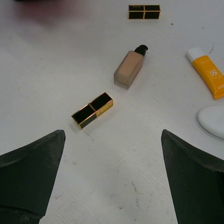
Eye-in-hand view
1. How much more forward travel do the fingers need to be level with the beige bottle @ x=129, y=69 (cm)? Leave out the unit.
20
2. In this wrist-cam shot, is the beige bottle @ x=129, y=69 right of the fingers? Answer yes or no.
yes
